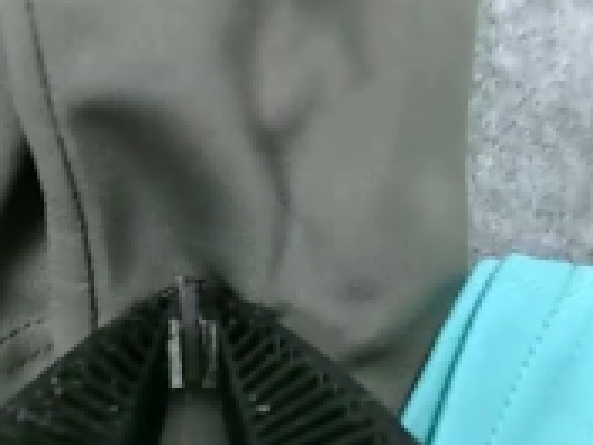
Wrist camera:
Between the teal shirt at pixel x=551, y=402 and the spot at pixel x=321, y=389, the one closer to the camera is the spot at pixel x=321, y=389.
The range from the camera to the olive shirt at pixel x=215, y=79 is 12.7 cm.
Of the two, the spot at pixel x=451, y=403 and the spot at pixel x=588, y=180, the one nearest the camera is the spot at pixel x=451, y=403.
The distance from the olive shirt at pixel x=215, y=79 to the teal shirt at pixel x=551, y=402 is 9.4 cm.
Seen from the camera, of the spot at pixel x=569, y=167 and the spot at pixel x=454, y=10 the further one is the spot at pixel x=569, y=167.
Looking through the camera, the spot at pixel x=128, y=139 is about 12.4 cm away.
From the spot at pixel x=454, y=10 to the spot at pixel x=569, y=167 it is 5.5 cm.
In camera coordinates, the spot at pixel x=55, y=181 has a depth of 12.2 cm.
